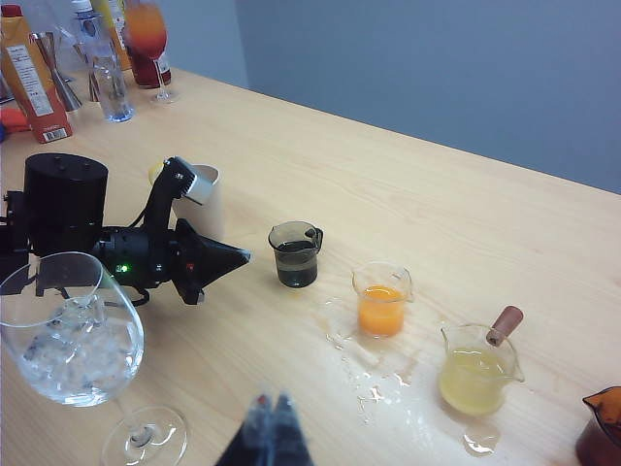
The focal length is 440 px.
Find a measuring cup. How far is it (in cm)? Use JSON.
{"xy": [475, 374], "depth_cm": 40.7}
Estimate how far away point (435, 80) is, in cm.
145.3
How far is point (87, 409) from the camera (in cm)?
42.4
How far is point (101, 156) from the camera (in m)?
0.833
